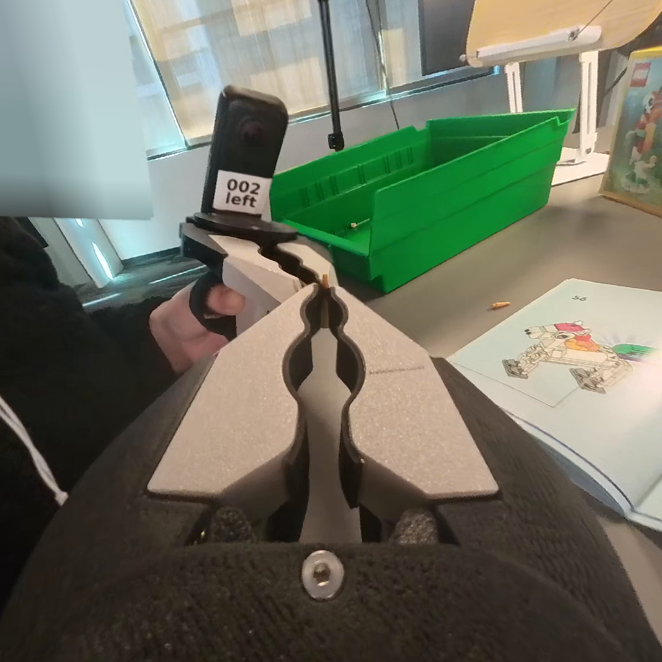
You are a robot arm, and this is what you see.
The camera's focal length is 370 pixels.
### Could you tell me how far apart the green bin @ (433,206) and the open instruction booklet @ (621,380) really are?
200 mm.

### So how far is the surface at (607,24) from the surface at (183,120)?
2860 mm.

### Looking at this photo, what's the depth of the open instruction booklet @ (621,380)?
206 mm.

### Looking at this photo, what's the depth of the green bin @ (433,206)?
330 mm.

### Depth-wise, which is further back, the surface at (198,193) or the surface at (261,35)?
The surface at (198,193).

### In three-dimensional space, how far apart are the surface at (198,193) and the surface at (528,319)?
2933 mm.

